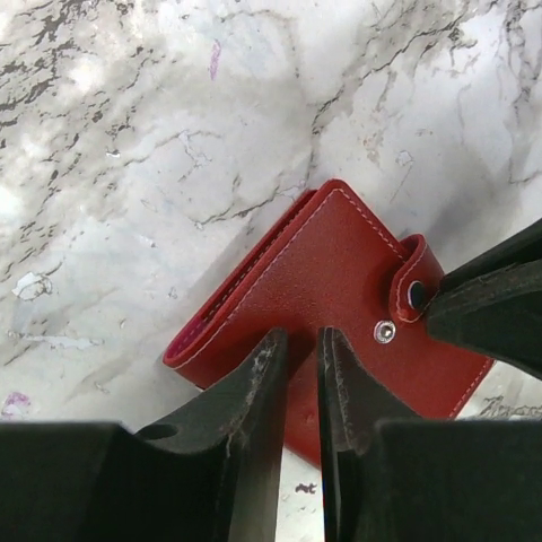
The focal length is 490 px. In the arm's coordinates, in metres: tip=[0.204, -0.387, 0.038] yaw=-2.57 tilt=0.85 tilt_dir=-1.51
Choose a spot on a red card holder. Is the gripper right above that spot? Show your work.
Red card holder: at (326, 273)
Where the gripper would land: (274, 322)
Gap right in the image ~ 0.014 m
Gap up in the image ~ 0.017 m
Image right, in the arm's axes = (cos(yaw), sin(yaw)) = (cos(-2.57), sin(-2.57)) = (-0.841, -0.541)
Image up, in the arm's axes = (-sin(yaw), cos(yaw)) = (0.541, -0.841)
Move = gap right * image right + gap up * image up = 0.014 * (-0.841, -0.541) + 0.017 * (0.541, -0.841) = (-0.003, -0.022) m
Goal = tip + move = (0.204, -0.387) + (-0.003, -0.022) = (0.201, -0.409) m
Distance to move = sqrt((-0.003)**2 + (-0.022)**2) = 0.022 m
Lined up (within 0.02 m)? 0.022 >= 0.02, so no
